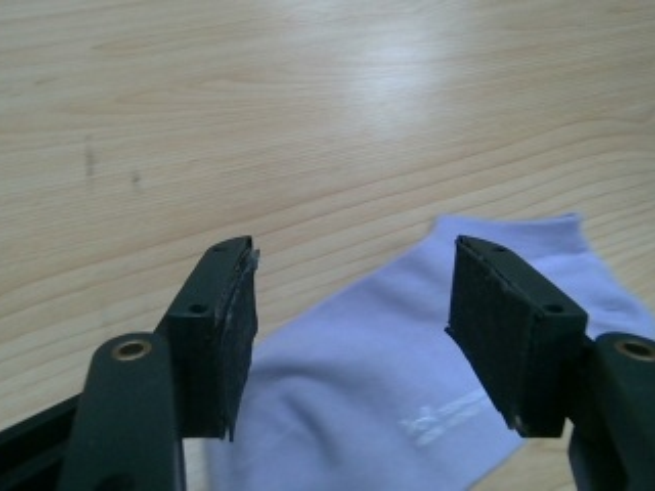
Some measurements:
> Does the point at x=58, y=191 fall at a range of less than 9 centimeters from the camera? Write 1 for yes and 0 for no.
0
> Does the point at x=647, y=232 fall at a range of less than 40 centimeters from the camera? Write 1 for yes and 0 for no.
1
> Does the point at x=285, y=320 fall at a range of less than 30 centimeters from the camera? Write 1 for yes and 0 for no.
1
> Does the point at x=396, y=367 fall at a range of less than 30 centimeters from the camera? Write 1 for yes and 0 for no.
1
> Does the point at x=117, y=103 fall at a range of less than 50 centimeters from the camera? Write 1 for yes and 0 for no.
1
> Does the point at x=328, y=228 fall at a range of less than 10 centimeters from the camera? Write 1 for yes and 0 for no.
0
